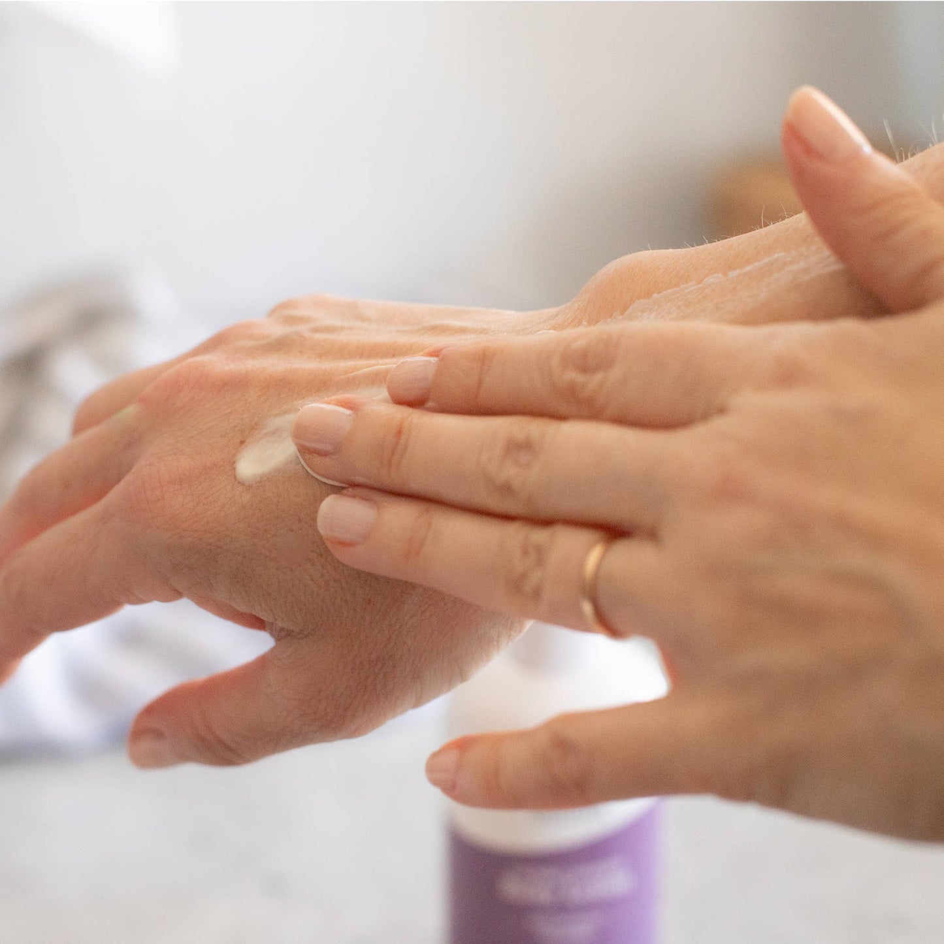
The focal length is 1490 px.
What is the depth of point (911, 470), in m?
0.262
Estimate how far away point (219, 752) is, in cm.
36.4
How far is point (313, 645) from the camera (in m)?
0.345
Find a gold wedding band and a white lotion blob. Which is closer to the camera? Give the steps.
Gold wedding band: pixel (592, 587), depth ≈ 28.4 cm
White lotion blob: pixel (275, 449), depth ≈ 35.9 cm
Comparison: 28.4 < 35.9
Closer to the camera: gold wedding band
